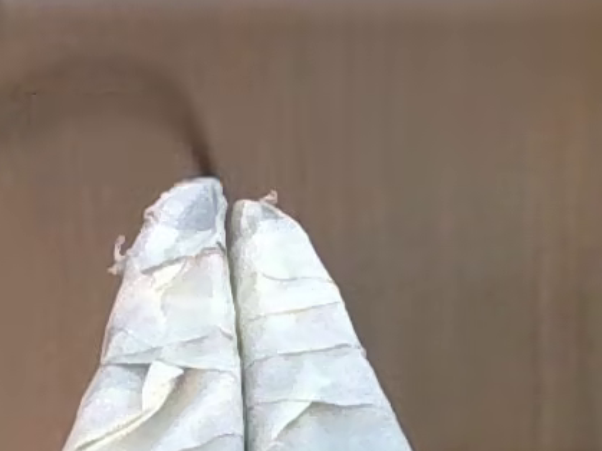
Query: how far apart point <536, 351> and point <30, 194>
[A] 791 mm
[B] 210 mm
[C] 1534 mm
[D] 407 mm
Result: D
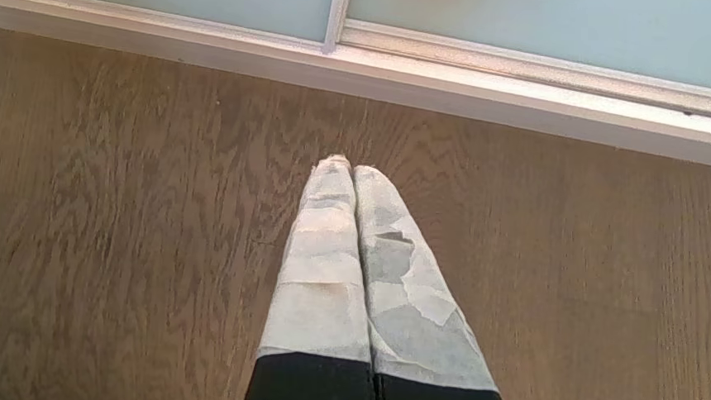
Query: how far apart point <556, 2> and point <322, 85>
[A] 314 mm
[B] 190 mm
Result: A
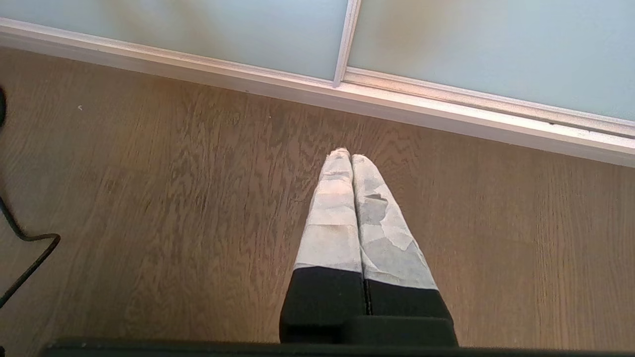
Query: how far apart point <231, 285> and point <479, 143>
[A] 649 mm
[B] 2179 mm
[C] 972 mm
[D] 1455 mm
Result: A
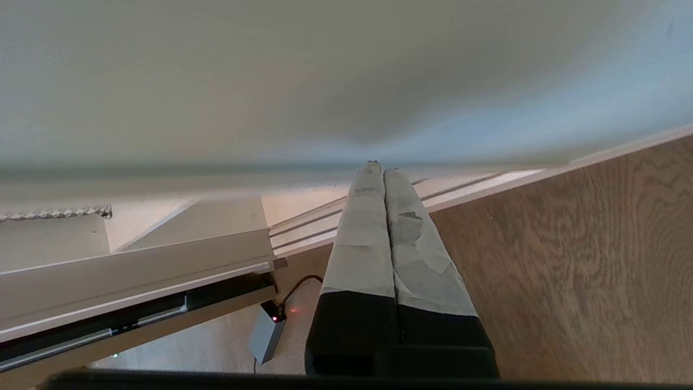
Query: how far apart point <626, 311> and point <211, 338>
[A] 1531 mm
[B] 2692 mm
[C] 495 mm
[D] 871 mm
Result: A
